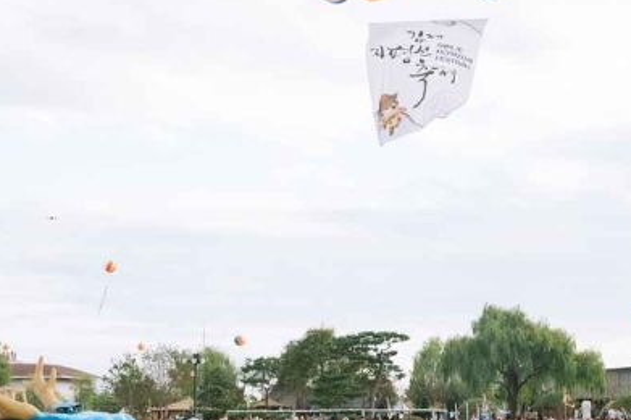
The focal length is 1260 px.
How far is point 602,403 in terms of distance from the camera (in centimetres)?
7213

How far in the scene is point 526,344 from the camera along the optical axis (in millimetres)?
66877

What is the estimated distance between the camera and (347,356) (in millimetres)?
79152

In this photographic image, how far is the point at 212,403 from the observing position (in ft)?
258

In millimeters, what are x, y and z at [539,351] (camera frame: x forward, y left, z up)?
(67071, -11929, -7466)

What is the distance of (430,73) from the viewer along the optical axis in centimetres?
1208

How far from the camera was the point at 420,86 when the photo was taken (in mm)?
12111

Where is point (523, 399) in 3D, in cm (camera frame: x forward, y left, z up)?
(6869, -1131, -1025)

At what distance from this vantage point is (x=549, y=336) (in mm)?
67642

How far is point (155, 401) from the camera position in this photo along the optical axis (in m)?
71.3

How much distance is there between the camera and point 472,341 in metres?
67.7

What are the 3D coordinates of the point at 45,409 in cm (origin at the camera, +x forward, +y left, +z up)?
(1610, 339, -250)
